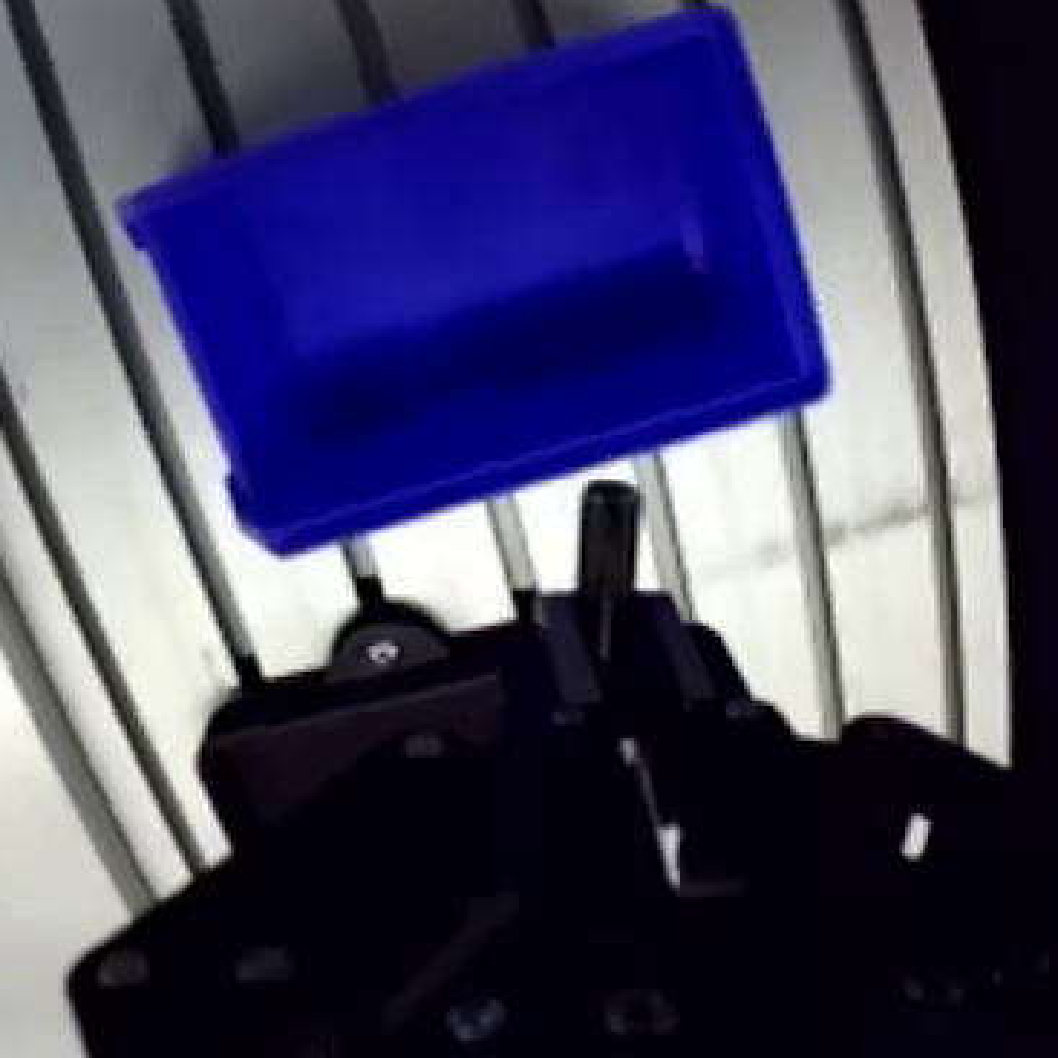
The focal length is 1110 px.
### Range to the blue bin?
33.2 centimetres.

### Planning a pinch grasp: is the blue bin narrower than the 20 centimetres finger gap? Return a boolean.
True

